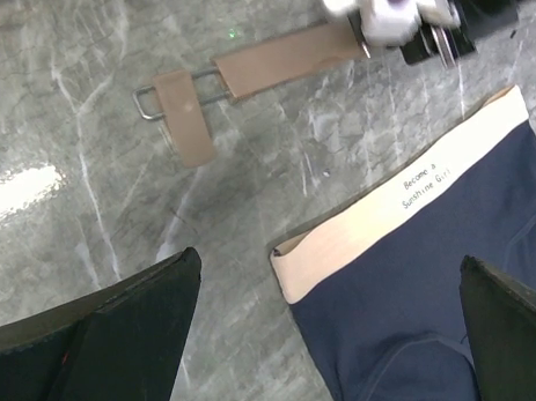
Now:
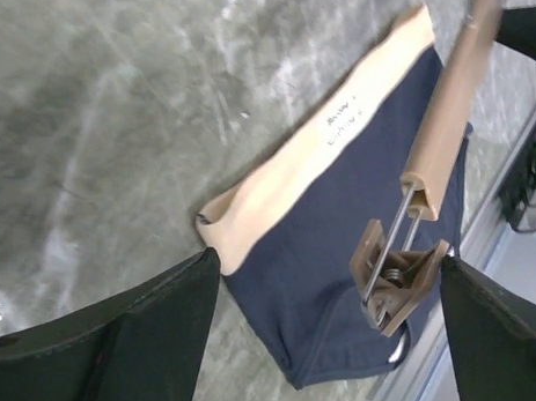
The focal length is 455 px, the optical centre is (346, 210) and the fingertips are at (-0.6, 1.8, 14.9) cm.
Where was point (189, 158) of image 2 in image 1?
[273, 203]
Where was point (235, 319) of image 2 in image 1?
[297, 346]
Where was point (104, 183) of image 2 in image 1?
[205, 214]
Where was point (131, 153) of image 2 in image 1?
[228, 194]
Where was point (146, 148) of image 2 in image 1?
[240, 192]
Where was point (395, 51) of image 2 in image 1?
[481, 126]
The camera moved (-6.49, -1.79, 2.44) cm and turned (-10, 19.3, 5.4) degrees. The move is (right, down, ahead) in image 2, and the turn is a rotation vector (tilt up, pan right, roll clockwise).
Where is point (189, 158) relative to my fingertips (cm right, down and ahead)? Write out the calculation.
Match in image 1: (273, 203)
Lens distortion: small
With the camera's turn undone = (273, 203) rotated by (10, -19.3, -5.4) degrees = (92, 132)
Shift in x = 92 - 189 = -97 px
Pixels from centre = 92 - 346 = -254 px
Depth = (focal length * move right - pixels from centre * move ahead) / shift = (455 * (-6.49) - (-254) * 2.44) / (-97) = (-2952.95 - (-619.76)) / (-97) = -2333.19 / (-97) = 24.1 cm
Right of the camera = (x - centre x) * depth / focal length = (189 - 346) * 24.1 / 455 = -8.3 cm
Down from the camera = (y - centre y) * depth / focal length = (158 - 210) * 24.1 / 455 = -2.8 cm
From the fingertips = (right, down, depth) - fingertips = (-8.3, -2.8, 24.1) - (-0.6, 1.8, 14.9) = (-7.7, -4.6, 9.2) cm
Between the fingers? no
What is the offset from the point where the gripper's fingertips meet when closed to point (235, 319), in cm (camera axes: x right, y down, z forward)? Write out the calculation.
Match in image 1: (297, 346)
Lens distortion: small
With the camera's turn undone = (297, 346) rotated by (10, -19.3, -5.4) degrees = (145, 283)
Shift in x = 145 - 235 = -90 px
Pixels from centre = 145 - 346 = -201 px
Depth = (focal length * move right - pixels from centre * move ahead) / shift = (455 * (-6.49) - (-201) * 2.44) / (-90) = (-2952.95 - (-490.44)) / (-90) = -2462.51 / (-90) = 27.4 cm
Right of the camera = (x - centre x) * depth / focal length = (235 - 346) * 27.4 / 455 = -6.7 cm
Down from the camera = (y - centre y) * depth / focal length = (319 - 210) * 27.4 / 455 = 6.6 cm
From the fingertips = (right, down, depth) - fingertips = (-6.7, 6.6, 27.4) - (-0.6, 1.8, 14.9) = (-6.1, 4.8, 12.5) cm
Between the fingers? no
